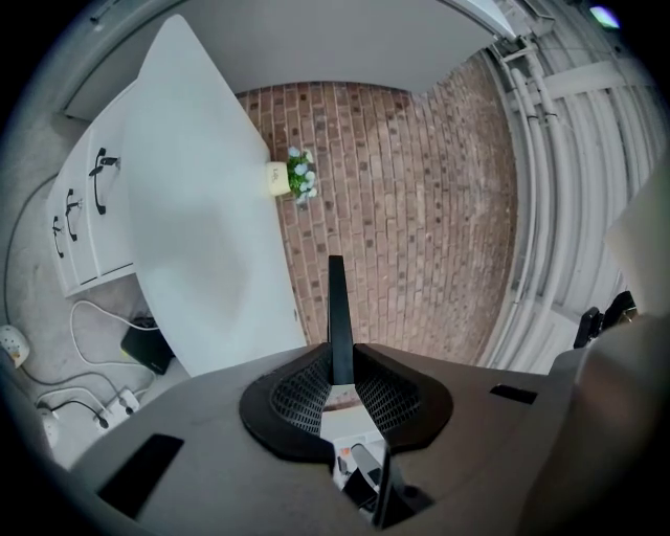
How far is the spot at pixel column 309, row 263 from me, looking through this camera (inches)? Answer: 29.7 in
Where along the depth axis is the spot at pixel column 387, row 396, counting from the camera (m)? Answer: 0.071 m
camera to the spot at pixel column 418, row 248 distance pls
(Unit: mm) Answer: 820 mm
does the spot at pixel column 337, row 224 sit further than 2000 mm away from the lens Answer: No
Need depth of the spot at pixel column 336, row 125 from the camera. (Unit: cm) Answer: 58.7 cm
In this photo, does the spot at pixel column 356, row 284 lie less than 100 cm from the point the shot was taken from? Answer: Yes
